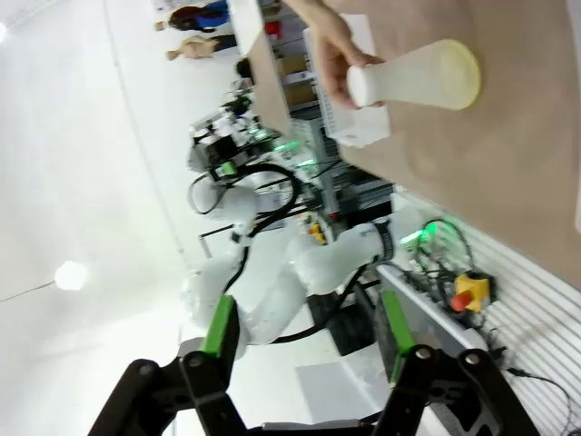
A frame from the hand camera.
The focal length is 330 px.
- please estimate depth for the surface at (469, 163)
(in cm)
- Close to 45.2 centimeters.
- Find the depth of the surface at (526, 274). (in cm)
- 54.1 centimeters or so.
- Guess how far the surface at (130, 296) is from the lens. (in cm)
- Maybe 441.4 centimeters.
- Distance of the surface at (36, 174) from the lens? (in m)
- About 3.623 meters from the camera.
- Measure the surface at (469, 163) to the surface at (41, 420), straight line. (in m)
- Straight line: 4.180 meters.
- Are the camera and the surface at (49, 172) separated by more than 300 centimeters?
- Yep
